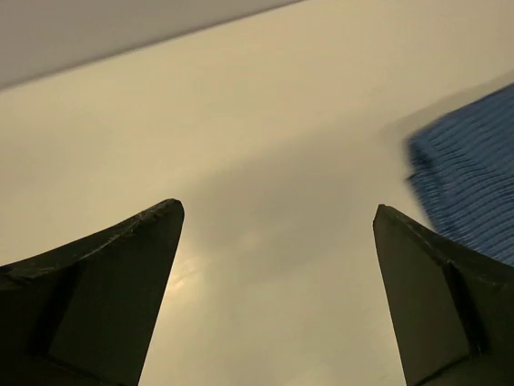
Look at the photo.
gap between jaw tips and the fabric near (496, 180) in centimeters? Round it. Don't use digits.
thirty-seven centimetres

